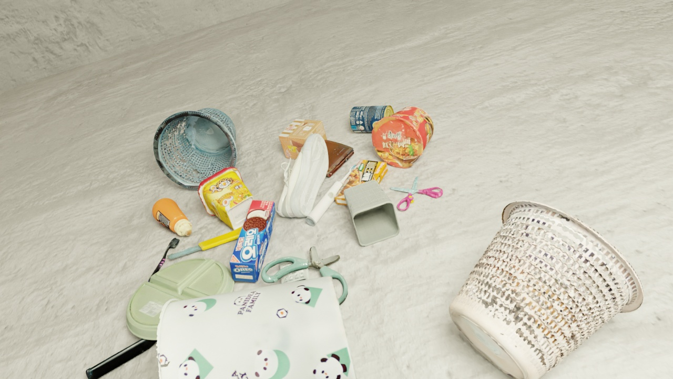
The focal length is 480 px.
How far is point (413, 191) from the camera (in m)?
1.097
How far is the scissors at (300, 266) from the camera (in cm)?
94.3
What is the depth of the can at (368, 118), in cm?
136.0
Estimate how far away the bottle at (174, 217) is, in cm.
122.3
